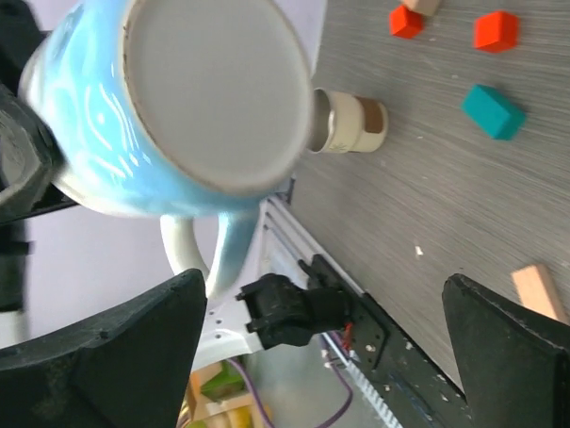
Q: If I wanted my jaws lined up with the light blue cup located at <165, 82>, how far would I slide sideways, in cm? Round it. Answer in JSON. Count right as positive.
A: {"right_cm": -5}
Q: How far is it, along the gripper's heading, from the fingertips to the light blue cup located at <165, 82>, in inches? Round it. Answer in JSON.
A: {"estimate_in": 1}
